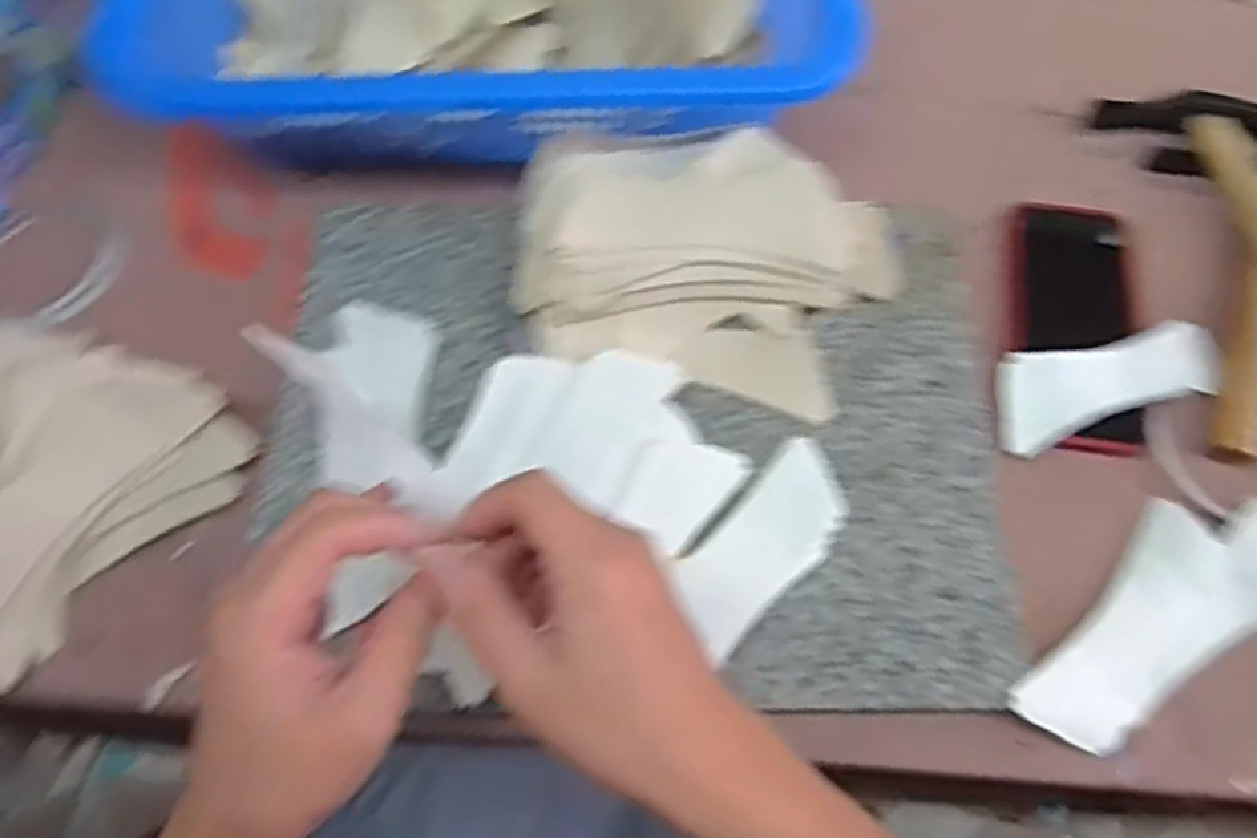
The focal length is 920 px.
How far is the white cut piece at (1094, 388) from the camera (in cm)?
54.1
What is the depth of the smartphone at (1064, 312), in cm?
56.5
